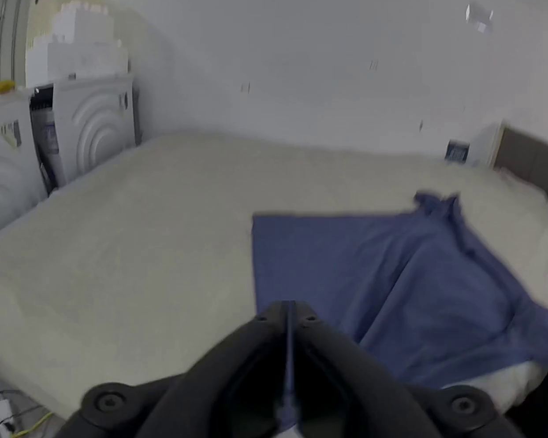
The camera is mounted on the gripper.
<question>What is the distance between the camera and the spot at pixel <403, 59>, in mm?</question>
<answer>About 1012 mm</answer>
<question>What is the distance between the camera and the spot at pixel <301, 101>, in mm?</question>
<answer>About 1179 mm</answer>
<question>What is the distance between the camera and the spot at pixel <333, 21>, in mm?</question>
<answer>About 951 mm</answer>
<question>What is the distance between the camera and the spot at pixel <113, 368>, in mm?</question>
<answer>About 245 mm</answer>
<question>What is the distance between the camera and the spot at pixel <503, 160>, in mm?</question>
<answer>About 1054 mm</answer>
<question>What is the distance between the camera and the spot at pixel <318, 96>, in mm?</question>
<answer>About 1158 mm</answer>
